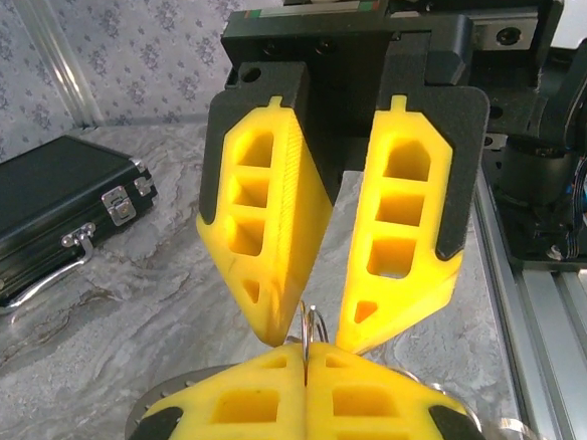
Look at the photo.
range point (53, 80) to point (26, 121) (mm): 109
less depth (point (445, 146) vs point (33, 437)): point (445, 146)
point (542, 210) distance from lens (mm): 363
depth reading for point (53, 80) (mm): 773
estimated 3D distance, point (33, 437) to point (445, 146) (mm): 332
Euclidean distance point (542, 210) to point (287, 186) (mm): 347
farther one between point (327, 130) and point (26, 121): point (26, 121)
